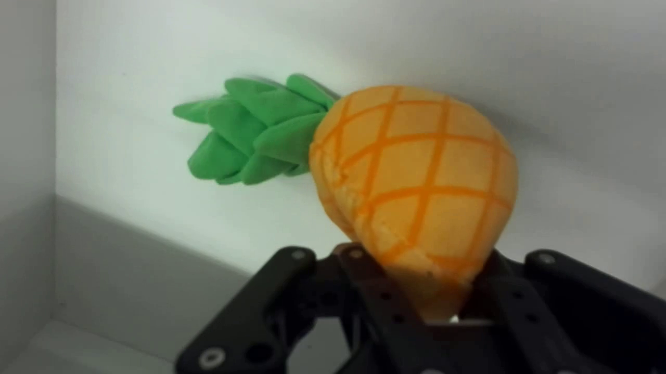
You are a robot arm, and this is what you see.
what depth is the spot at (167, 118) at
A rough figure will do.
0.21 meters

the depth at the spot at (446, 255)? A rough figure will do.
0.11 meters

What is the depth value of the spot at (16, 150)? A rough figure will do.
0.20 meters

